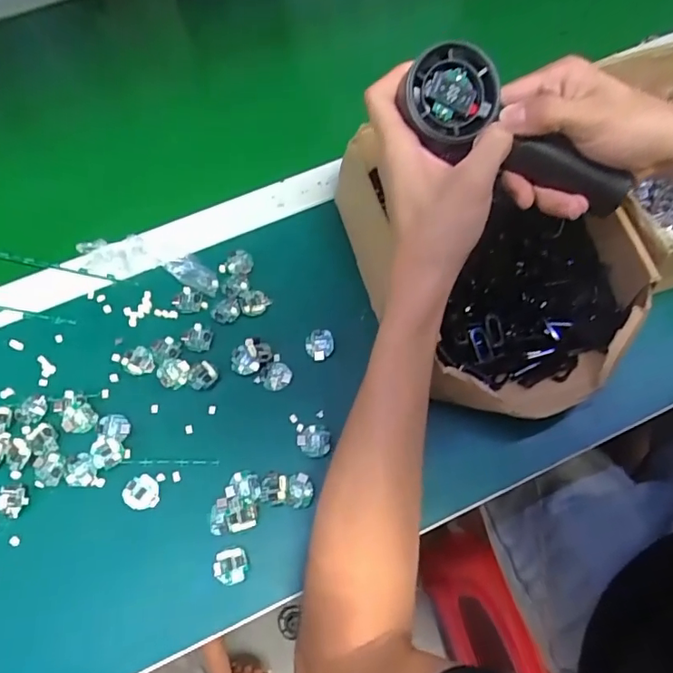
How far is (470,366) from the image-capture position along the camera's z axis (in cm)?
40.4

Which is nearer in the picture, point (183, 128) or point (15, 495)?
point (15, 495)

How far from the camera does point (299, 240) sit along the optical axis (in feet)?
1.590

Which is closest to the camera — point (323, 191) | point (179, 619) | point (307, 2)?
point (179, 619)

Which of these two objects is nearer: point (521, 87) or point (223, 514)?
point (521, 87)

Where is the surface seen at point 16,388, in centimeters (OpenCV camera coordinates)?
(-26.0, 4.2, 43.0)

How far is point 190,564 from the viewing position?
367mm

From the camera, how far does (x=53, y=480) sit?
39.0 centimetres

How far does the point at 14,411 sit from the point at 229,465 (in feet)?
0.583

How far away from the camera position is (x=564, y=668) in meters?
0.486

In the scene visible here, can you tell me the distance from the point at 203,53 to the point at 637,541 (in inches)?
37.59

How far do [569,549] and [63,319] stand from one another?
0.494 m

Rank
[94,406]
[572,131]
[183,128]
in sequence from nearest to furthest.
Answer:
1. [572,131]
2. [94,406]
3. [183,128]

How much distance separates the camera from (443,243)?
313mm

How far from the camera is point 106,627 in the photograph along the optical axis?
35.6 centimetres

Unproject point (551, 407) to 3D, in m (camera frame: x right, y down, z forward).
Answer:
(0.152, 0.051, 0.375)

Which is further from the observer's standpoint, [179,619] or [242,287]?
[242,287]

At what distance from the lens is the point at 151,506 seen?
1.259 feet

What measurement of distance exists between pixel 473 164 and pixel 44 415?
1.195ft

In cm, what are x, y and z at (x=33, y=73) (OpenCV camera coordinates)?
(-45.1, -39.1, 78.4)

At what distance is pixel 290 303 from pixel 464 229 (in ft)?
0.613

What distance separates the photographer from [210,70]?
0.975 m

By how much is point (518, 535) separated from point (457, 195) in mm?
367
